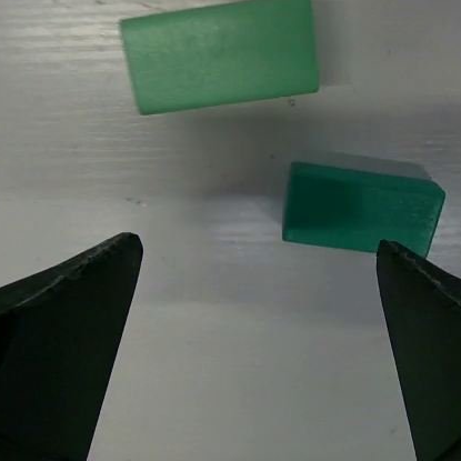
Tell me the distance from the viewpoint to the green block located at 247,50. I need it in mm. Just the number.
134
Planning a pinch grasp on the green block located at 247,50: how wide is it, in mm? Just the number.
28
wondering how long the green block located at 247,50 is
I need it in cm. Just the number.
6
